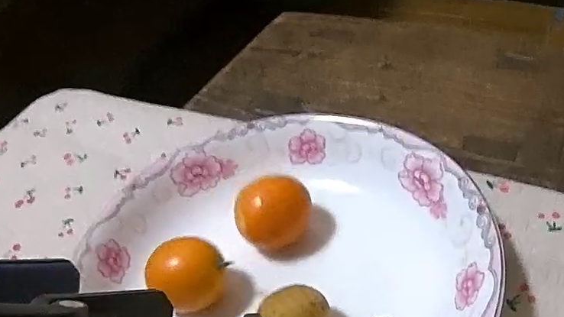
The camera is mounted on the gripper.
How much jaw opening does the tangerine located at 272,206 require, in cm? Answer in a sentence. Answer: The physical width of the tangerine located at 272,206 comes out to 3.4 centimeters.
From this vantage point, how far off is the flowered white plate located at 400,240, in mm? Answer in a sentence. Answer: Relative to the camera, the flowered white plate located at 400,240 sits at a depth of 251 millimeters.
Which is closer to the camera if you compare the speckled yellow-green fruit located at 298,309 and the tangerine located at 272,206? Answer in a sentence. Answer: Checking the speckled yellow-green fruit located at 298,309 against the tangerine located at 272,206, the one with less depth is the speckled yellow-green fruit.
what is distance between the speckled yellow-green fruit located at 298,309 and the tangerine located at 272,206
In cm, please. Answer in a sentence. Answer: In the real scene, the speckled yellow-green fruit located at 298,309 and the tangerine located at 272,206 are separated by 5.6 centimeters, point to point.
